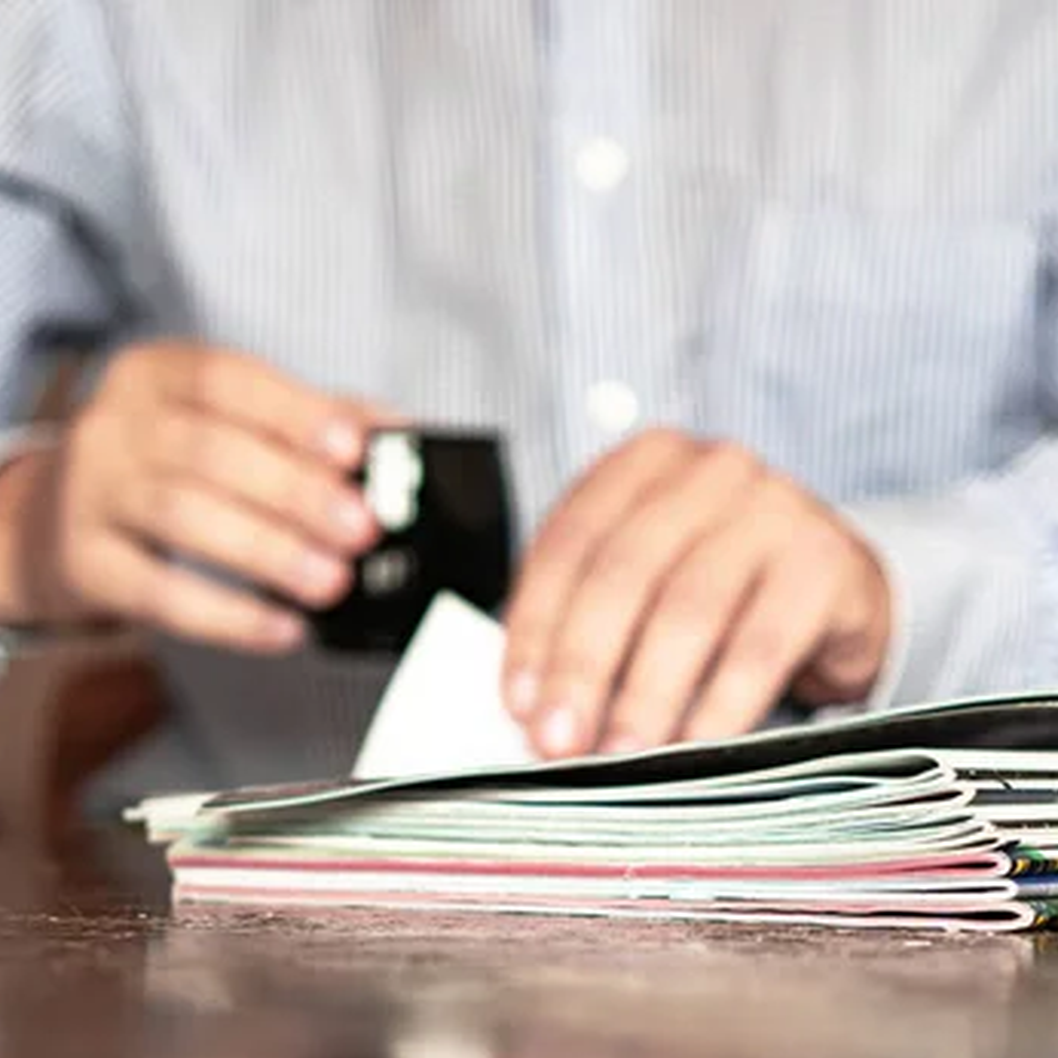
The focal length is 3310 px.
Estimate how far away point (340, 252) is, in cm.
125.5
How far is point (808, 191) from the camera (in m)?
1.25
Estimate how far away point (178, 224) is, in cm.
127.0
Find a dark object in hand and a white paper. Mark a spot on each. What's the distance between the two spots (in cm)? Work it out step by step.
Dark object in hand: pixel (423, 536), depth ≈ 94.8 cm
White paper: pixel (444, 701), depth ≈ 81.9 cm
Difference in the image plane ≈ 4.7 cm
Depth difference = 94.8 - 81.9 = 12.9 cm
Total distance = √(difference in the image plane² + depth difference²) = √(4.7² + 12.9²) = 13.7 cm
